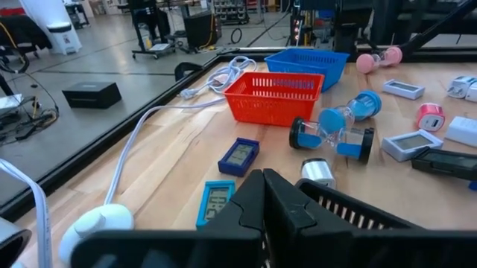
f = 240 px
**how far ahead along the gripper direction is the small blue digital clock at column 239, row 157**
About 0.197 m.

**Give the horizontal offset in the image from the fingertips to the small blue digital clock at column 239, row 157.**
0.012 m left, more or less.

